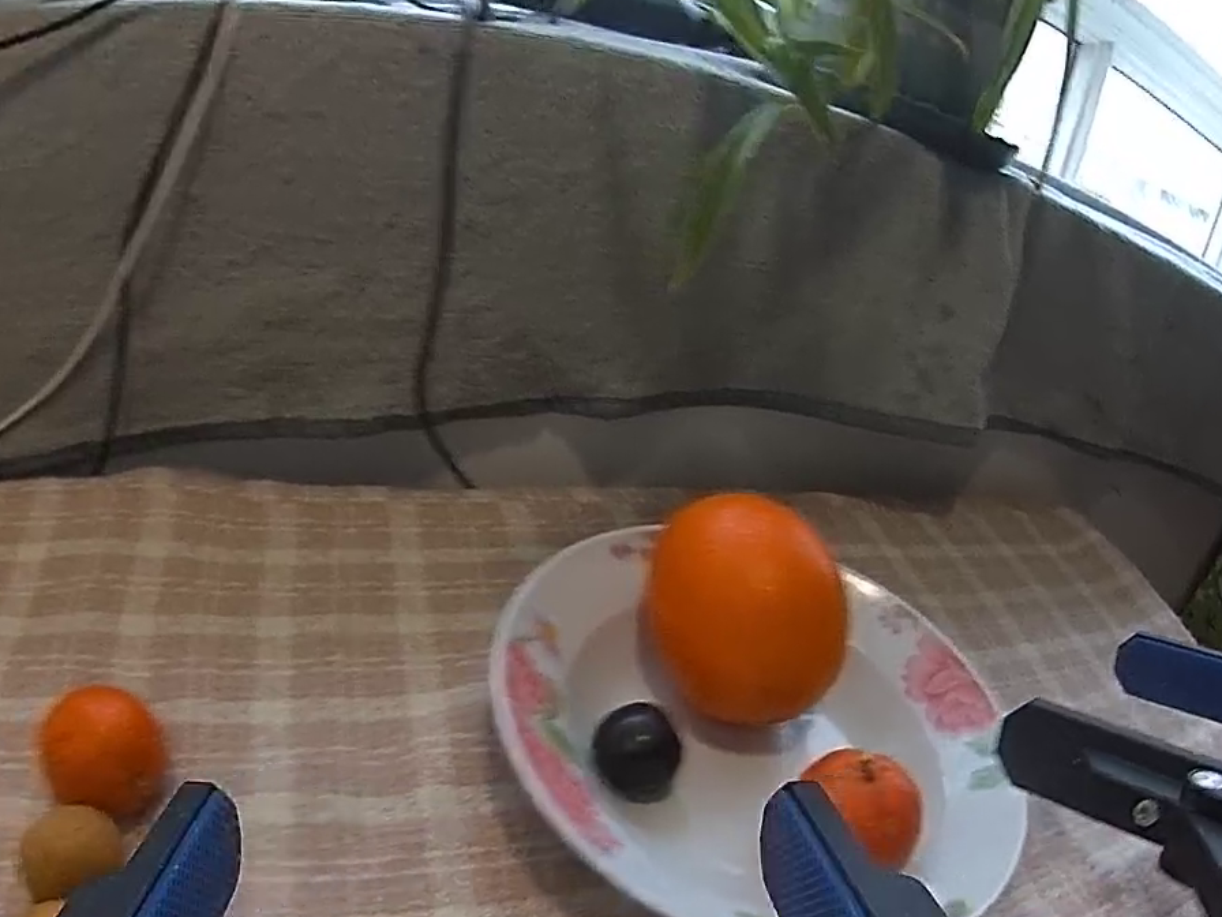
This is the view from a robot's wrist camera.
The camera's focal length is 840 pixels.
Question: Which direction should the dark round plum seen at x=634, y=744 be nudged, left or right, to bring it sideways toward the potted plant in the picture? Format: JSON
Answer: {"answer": "right"}

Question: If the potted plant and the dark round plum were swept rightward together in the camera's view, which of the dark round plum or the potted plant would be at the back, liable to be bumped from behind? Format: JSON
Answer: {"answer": "the dark round plum"}

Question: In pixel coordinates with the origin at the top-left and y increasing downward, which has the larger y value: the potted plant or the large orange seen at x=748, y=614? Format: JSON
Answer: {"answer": "the large orange"}

